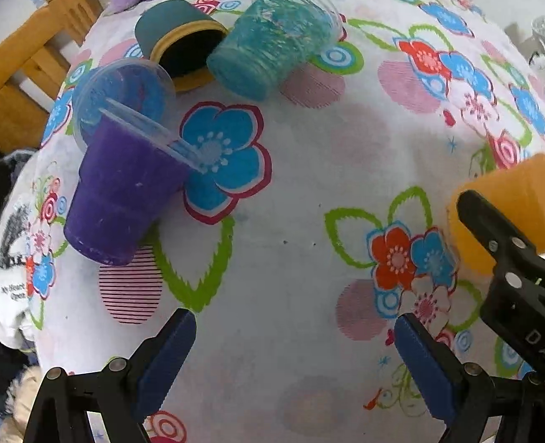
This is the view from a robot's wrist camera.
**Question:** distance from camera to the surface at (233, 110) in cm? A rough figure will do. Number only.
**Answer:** 18

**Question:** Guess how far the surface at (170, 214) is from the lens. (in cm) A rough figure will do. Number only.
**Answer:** 16

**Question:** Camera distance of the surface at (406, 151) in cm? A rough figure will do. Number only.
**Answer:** 16

